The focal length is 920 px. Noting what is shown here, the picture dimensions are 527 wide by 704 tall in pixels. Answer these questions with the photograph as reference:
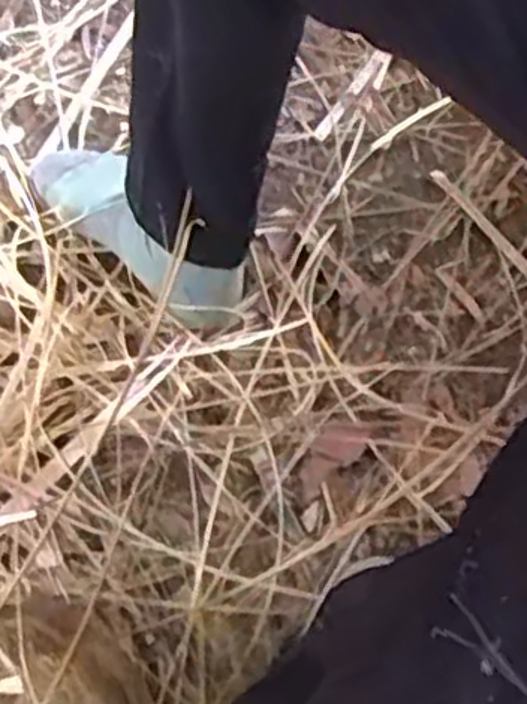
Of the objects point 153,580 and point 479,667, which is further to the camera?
point 153,580

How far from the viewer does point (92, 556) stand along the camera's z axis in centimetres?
81.5

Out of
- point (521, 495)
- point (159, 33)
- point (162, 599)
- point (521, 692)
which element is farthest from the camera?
point (162, 599)

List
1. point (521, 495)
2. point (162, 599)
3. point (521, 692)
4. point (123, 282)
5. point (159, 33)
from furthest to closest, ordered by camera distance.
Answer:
point (123, 282) > point (162, 599) > point (159, 33) > point (521, 495) > point (521, 692)

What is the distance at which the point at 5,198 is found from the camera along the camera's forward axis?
889mm

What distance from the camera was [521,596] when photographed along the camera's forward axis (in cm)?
37.3

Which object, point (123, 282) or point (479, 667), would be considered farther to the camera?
point (123, 282)

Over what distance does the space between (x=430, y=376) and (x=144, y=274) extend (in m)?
0.277

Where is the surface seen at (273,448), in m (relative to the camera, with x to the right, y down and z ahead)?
(0.007, 0.081, 0.832)

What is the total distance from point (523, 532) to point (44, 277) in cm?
57.8

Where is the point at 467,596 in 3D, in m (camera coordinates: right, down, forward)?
(0.076, 0.090, 0.378)

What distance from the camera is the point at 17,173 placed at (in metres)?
0.900

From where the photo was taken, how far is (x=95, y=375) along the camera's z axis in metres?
0.830

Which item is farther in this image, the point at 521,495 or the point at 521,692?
the point at 521,495

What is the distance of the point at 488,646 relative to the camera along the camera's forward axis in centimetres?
36.3

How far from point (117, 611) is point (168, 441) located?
14.1 cm

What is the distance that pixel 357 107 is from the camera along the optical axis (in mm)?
939

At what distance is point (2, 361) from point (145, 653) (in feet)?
0.894

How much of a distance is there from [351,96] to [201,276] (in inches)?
11.15

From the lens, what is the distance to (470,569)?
1.270ft

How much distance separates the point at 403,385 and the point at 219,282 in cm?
19.6

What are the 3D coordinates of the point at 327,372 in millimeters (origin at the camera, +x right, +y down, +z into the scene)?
(56, 16, 851)

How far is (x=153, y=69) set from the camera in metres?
0.707
